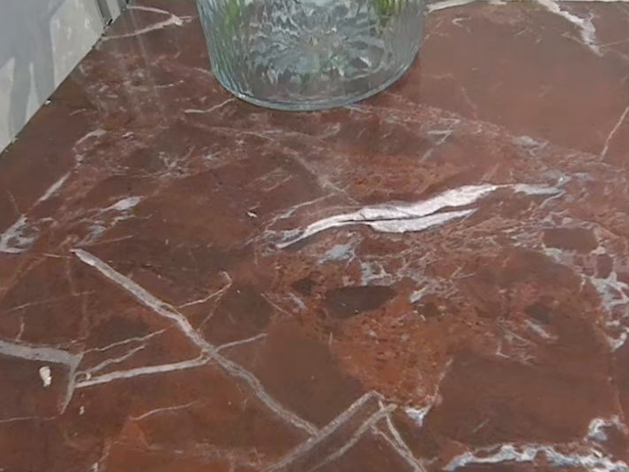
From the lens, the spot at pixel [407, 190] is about 272 mm away.
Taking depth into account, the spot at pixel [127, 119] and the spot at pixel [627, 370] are 269 mm apart.
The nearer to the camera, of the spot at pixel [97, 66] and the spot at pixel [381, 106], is the spot at pixel [381, 106].
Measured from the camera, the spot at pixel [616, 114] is 293 mm away.
